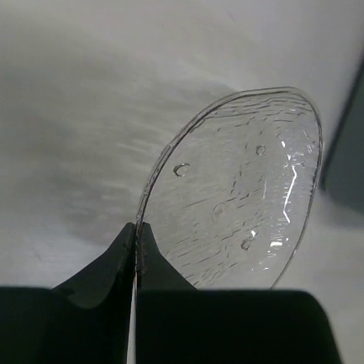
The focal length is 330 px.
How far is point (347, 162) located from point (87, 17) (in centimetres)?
25.6

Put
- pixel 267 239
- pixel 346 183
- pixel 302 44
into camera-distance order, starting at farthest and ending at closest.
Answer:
pixel 346 183
pixel 302 44
pixel 267 239

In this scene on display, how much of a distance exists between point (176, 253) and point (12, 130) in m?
0.108

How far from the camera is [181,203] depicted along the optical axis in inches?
6.83

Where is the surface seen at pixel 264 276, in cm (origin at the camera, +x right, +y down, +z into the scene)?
(6.1, 7.0, 25.0)

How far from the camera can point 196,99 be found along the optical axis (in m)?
0.219

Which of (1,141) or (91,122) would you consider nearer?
(1,141)

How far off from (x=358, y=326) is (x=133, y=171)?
535mm

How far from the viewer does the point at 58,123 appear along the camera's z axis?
16.6 centimetres

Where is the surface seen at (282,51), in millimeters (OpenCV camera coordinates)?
(75, -98, 259)

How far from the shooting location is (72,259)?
19.2 cm

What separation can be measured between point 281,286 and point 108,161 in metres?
0.259

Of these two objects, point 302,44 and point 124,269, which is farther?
point 302,44

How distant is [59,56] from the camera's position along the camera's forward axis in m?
0.158

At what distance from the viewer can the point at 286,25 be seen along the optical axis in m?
0.253

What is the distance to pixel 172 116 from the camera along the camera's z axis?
0.211 meters

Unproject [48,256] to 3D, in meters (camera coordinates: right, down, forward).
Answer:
(-0.077, 0.043, 0.182)

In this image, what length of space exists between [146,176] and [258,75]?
0.114 m

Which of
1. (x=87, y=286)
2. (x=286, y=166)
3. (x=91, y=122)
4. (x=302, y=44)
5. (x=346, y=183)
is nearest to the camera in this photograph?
(x=87, y=286)

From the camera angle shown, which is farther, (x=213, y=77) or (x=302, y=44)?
(x=302, y=44)

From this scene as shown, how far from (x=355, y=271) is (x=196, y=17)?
0.426 m

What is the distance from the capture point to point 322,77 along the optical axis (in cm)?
30.0

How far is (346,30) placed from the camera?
0.302 meters
